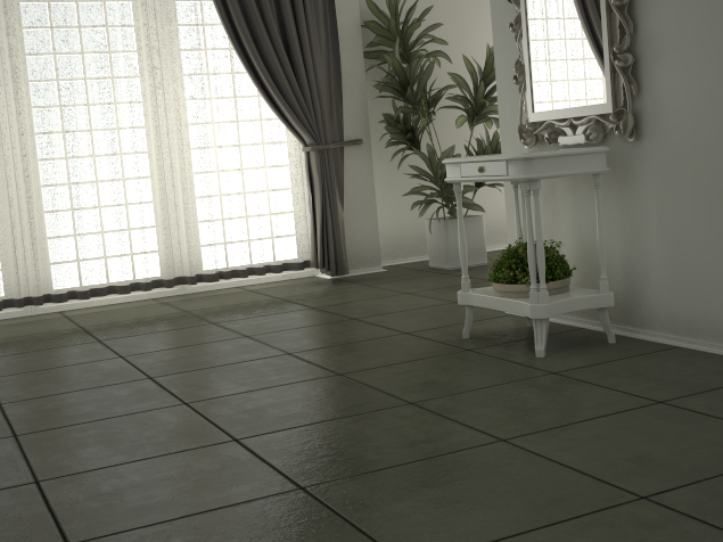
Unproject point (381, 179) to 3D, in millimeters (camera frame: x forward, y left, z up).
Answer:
(7665, -158, 701)

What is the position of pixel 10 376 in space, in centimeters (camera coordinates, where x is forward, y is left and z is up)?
(461, 156, -47)

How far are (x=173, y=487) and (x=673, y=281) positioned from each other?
7.07ft

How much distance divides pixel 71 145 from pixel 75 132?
83 mm

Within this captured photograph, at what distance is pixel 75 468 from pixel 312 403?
85 centimetres

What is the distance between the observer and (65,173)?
639 cm

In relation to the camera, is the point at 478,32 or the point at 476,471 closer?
the point at 476,471

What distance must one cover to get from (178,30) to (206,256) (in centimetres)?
150

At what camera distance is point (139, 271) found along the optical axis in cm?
662

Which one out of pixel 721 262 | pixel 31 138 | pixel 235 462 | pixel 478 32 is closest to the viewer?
pixel 235 462

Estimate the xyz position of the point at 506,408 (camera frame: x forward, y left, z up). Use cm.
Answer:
(323, -47, -44)

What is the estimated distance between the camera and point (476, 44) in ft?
26.0

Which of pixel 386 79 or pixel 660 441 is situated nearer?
pixel 660 441

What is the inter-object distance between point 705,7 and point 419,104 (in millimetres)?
3483

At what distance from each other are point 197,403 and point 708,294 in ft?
6.40

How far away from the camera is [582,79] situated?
13.7 ft

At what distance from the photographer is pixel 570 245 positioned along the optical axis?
4.51 m

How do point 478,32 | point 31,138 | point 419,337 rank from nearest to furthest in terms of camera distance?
point 419,337
point 31,138
point 478,32

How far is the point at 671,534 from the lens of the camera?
2.10 metres

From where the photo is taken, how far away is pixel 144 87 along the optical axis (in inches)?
259

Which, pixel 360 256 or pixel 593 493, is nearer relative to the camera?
pixel 593 493

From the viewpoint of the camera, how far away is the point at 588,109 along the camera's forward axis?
4.16 m

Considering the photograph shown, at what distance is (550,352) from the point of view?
13.2 feet
